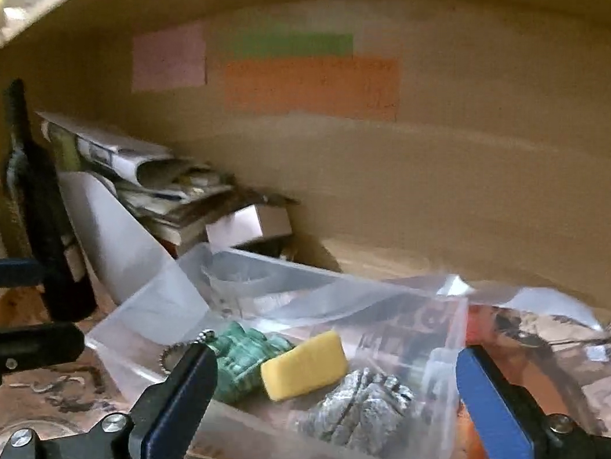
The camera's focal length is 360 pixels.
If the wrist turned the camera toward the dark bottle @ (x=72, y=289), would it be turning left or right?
Left
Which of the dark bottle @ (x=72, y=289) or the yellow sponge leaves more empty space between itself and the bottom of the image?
The dark bottle
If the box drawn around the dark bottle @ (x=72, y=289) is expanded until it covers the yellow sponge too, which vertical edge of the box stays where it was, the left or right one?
Left
